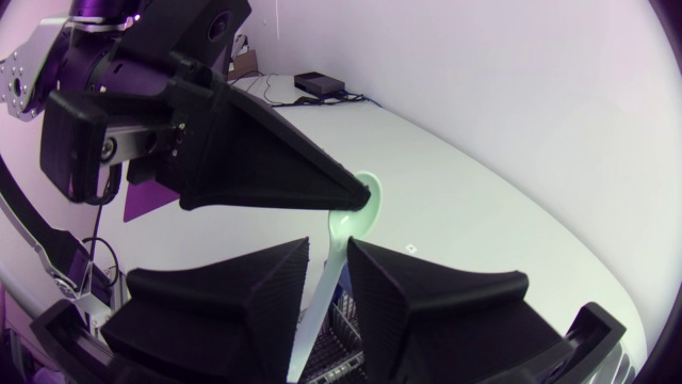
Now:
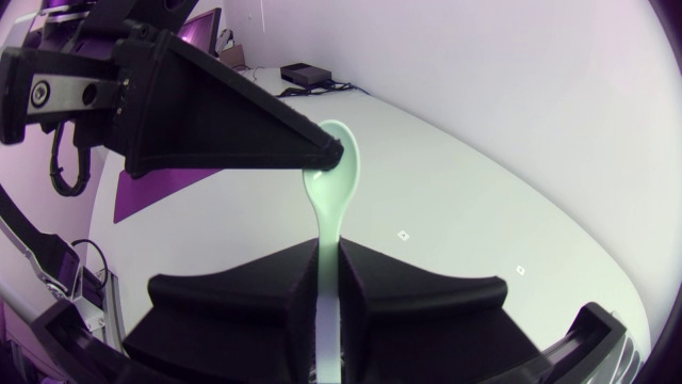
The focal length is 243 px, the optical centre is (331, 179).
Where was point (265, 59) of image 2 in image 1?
[279, 65]
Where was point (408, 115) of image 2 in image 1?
[419, 129]
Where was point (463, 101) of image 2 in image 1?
[472, 117]
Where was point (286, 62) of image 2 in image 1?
[299, 70]
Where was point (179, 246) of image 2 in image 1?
[191, 249]
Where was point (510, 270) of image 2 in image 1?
hidden
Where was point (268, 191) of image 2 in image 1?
hidden
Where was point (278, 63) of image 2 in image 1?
[292, 70]
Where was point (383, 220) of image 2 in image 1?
[392, 232]
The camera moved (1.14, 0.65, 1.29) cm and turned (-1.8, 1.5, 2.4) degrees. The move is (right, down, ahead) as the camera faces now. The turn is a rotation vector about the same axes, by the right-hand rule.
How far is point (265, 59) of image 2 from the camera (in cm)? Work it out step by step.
Match in image 1: (279, 65)
Lens distortion: too large to triangulate
Depth ≈ 143.6 cm
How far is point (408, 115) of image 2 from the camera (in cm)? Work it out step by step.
Match in image 1: (419, 129)
Lens distortion: small
With the camera's turn undone = (419, 129) rotated by (1.8, -1.5, -2.4) degrees = (410, 118)
Parallax in y = 118 - 115 = 3 px, too small to triangulate
Depth ≈ 71.5 cm
